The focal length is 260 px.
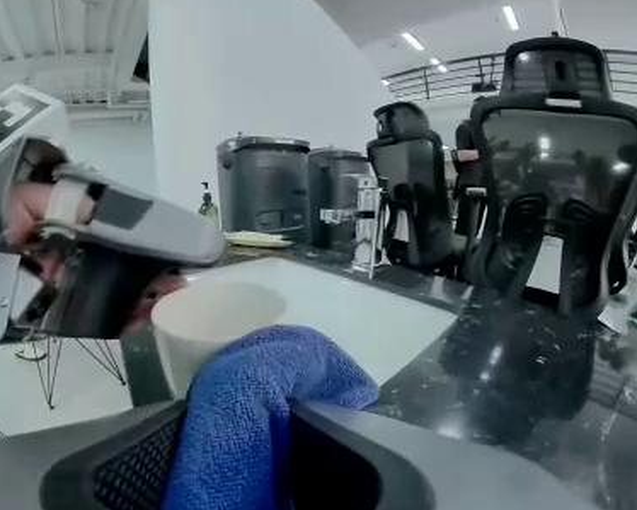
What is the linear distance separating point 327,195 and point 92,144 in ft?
11.73

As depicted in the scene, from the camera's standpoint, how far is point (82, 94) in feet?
7.29

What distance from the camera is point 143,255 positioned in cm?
11.3

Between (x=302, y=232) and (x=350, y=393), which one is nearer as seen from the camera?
(x=350, y=393)

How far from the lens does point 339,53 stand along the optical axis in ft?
8.43

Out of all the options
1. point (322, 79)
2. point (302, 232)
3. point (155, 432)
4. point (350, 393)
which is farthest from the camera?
point (322, 79)

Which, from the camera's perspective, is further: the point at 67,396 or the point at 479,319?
the point at 67,396

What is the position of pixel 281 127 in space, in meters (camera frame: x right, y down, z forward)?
(-0.252, -1.027, 1.964)

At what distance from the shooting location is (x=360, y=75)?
2829 mm

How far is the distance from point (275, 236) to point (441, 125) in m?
5.33

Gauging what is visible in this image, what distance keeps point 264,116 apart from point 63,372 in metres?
2.21

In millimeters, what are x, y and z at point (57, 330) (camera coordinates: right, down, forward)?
(-161, 46, 103)

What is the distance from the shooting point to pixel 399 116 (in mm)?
1138

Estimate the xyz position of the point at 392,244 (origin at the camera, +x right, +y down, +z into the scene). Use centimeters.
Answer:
(40.4, -5.7, 144.4)

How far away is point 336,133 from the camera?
8.155ft

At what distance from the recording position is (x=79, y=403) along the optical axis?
0.75m

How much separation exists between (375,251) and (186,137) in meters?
0.96

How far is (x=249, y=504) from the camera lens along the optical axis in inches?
2.60

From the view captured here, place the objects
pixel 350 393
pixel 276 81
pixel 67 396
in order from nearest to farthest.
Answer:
1. pixel 350 393
2. pixel 67 396
3. pixel 276 81

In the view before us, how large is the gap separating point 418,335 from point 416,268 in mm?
1118

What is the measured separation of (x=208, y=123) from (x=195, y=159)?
0.603 ft

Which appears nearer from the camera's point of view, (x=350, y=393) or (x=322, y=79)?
(x=350, y=393)

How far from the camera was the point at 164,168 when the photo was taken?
98.7cm
